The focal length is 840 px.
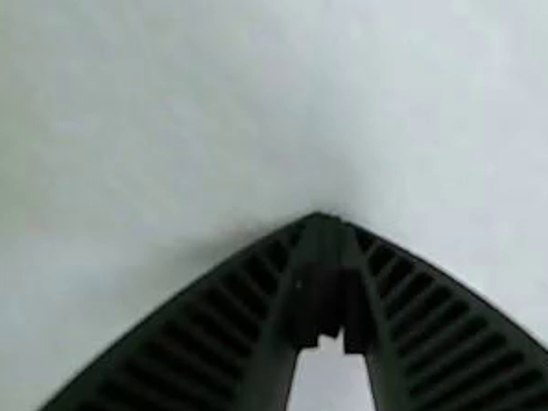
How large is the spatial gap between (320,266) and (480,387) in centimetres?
3.2

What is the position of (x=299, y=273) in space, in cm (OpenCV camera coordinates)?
(0.4, 0.9, 11.6)

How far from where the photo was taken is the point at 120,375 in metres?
0.097

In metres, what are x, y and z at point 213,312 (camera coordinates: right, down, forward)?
(-0.007, 0.013, 0.105)

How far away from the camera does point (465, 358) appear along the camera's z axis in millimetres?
97

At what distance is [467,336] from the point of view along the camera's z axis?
3.98 inches

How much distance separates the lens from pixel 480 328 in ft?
0.333

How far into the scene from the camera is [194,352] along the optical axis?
0.101m

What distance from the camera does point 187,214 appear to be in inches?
5.49

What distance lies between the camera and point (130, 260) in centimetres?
14.3

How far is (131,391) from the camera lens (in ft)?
0.309

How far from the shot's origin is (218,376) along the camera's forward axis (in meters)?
0.096

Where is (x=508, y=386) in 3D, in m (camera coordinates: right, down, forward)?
(0.026, 0.020, 0.092)
